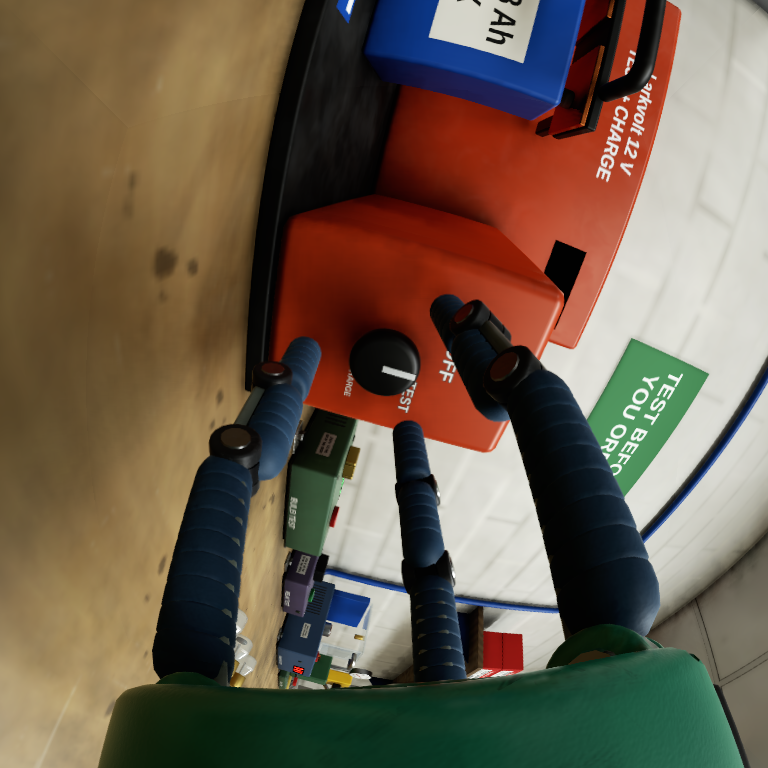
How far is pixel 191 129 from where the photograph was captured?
0.093 m

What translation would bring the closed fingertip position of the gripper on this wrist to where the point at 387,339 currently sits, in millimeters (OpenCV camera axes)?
(0, -18, 0)

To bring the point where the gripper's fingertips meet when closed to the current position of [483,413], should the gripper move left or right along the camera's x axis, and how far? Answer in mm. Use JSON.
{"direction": "right", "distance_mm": 24}

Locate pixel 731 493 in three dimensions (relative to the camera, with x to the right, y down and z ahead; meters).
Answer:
(1.021, 0.322, 0.749)

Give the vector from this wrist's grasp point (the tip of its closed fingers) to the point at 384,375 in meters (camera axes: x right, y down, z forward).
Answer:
(-0.001, -0.002, 0.009)

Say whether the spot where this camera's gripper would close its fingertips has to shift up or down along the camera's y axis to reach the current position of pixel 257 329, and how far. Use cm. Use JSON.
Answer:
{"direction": "up", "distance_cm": 2.8}

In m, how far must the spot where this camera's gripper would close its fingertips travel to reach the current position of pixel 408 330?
0.034

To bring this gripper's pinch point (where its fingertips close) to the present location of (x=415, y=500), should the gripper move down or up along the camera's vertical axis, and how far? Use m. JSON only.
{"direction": "down", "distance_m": 0.048}

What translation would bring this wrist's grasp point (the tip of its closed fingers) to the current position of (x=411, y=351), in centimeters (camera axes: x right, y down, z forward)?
(1.1, -1.3, 0.2)

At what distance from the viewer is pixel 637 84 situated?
0.409 feet

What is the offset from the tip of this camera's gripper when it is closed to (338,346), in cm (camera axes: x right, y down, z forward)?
(-2.5, -1.8, 3.1)

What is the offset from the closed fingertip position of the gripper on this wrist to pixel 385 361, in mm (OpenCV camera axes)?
(-1, -9, 6)

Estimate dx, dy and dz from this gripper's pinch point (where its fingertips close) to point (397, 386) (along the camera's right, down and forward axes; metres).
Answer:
(0.005, 0.003, 0.011)

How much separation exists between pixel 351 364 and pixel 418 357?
31 millimetres

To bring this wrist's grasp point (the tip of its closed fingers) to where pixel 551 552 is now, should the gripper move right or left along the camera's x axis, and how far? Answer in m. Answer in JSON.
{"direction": "right", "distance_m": 0.025}

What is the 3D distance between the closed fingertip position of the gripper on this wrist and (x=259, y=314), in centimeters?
8.2

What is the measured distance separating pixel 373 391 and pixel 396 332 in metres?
0.031

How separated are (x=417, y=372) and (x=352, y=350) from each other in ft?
0.104

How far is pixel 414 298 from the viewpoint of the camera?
179 mm

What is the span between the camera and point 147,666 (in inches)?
5.35
